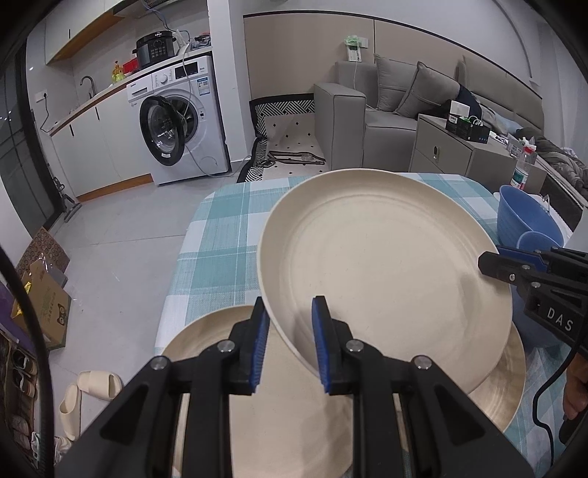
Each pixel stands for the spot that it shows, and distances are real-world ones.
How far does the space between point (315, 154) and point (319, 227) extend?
158.2 centimetres

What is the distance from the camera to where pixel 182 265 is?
0.295m

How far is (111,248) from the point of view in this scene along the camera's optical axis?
101.7cm

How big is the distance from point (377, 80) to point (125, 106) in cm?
188.9

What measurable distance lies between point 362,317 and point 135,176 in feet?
6.572

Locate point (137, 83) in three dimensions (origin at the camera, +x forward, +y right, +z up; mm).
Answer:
(900, -991, 1029)

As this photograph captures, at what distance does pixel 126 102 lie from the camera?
102.6cm

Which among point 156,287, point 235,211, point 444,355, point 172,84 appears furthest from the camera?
point 172,84

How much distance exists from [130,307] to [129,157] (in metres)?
1.298

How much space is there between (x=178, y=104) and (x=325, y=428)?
1.554 m

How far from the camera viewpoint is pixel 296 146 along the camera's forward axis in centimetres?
174.7

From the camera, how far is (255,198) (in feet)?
1.325

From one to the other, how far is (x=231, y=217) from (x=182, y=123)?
101.6cm

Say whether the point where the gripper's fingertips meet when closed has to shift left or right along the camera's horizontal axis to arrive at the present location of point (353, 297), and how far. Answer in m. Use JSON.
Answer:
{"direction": "right", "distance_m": 0.042}

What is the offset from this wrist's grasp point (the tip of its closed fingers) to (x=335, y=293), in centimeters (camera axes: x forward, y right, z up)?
(1.6, 2.9, 0.2)

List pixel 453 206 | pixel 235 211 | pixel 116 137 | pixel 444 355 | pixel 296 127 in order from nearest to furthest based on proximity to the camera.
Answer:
1. pixel 444 355
2. pixel 453 206
3. pixel 235 211
4. pixel 116 137
5. pixel 296 127

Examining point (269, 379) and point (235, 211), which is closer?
point (269, 379)

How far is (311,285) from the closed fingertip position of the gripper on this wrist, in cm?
2.4

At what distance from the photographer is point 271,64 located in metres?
1.371

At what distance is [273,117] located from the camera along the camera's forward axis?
1.698m

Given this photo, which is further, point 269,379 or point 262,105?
point 262,105

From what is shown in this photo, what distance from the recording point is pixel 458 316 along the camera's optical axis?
0.131 meters

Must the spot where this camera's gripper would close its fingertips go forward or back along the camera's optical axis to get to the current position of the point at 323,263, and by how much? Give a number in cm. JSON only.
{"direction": "forward", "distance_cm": 3.0}

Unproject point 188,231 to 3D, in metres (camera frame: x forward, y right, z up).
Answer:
(0.349, -0.173, 0.020)

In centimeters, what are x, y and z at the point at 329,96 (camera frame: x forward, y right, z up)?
(102.9, 20.4, 80.7)

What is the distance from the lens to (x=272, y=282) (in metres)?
0.137

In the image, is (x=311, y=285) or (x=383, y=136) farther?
(x=383, y=136)
